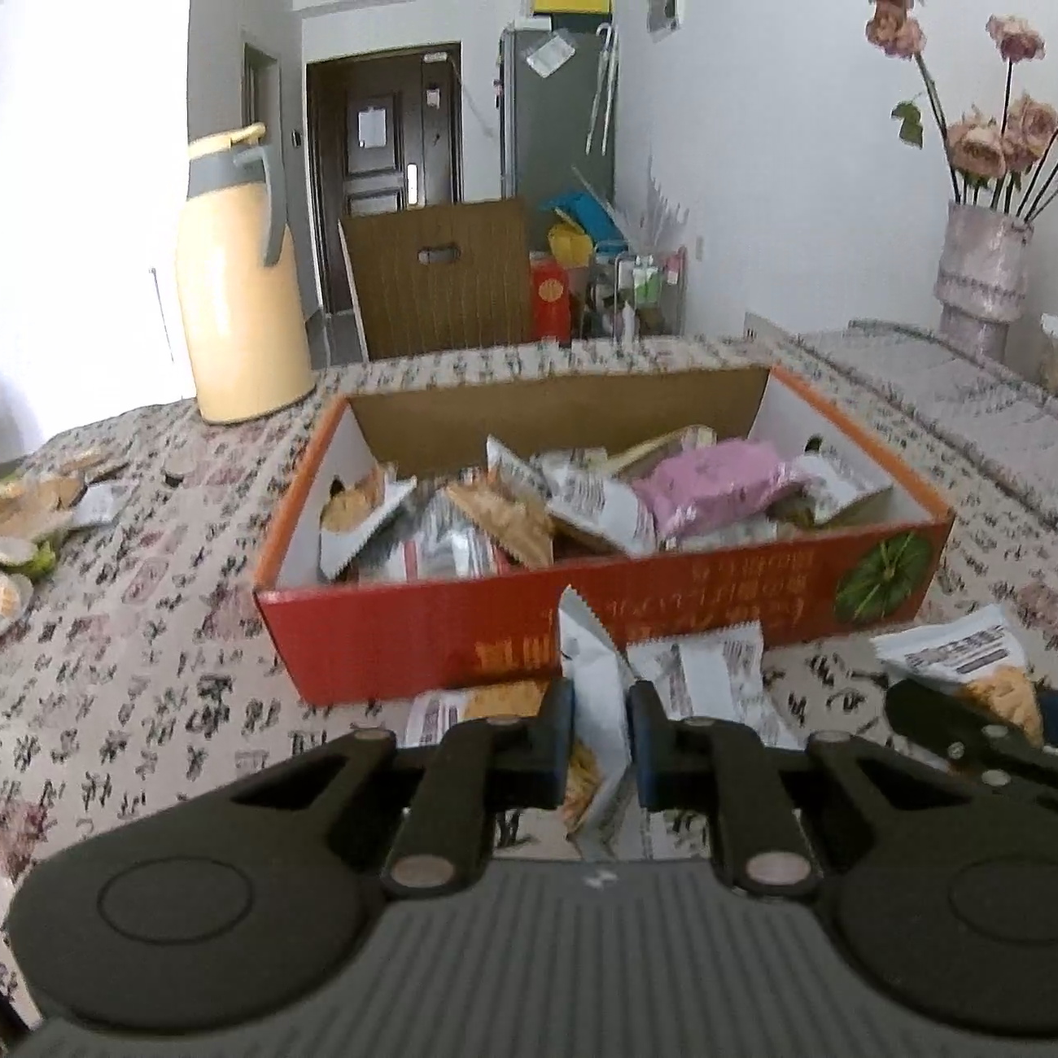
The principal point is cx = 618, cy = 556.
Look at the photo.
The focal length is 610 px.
where is the white packet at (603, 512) relative to the camera? answer as x, y, z in inches, using x forward, y left, z up.
Answer:
[11.6, 0.0, 0.6]
